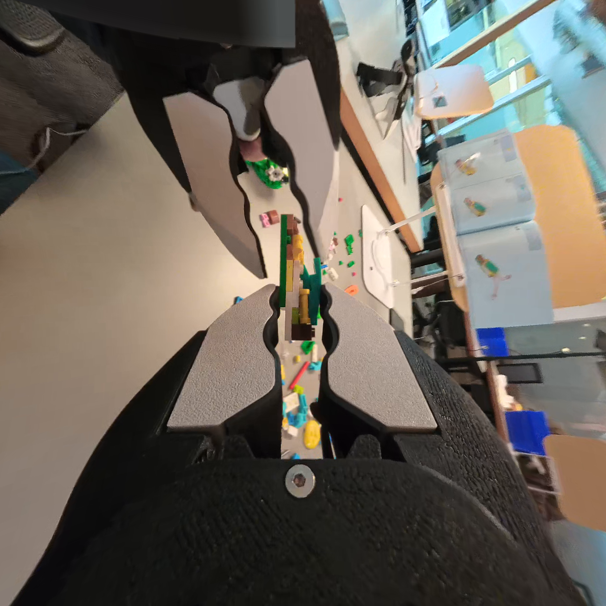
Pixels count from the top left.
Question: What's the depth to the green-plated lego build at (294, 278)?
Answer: Its depth is about 12.7 cm.

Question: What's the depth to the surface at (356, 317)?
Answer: Its depth is about 10.0 cm.

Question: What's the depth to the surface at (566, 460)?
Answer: Its depth is about 117.6 cm.

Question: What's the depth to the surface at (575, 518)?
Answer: Its depth is about 110.3 cm.

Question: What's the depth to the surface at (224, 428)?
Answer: Its depth is about 6.2 cm.

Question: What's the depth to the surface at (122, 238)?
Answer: Its depth is about 19.4 cm.

